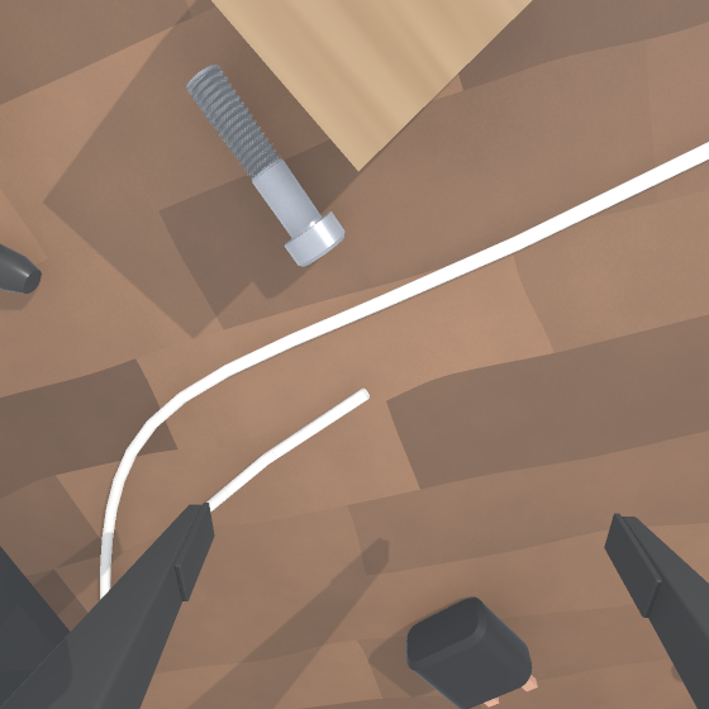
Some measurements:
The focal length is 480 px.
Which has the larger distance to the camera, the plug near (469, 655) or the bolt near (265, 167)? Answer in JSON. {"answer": "plug"}
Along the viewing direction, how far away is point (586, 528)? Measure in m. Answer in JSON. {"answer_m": 0.206}
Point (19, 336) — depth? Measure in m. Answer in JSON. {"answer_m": 0.187}
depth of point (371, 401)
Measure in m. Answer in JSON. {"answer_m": 0.188}
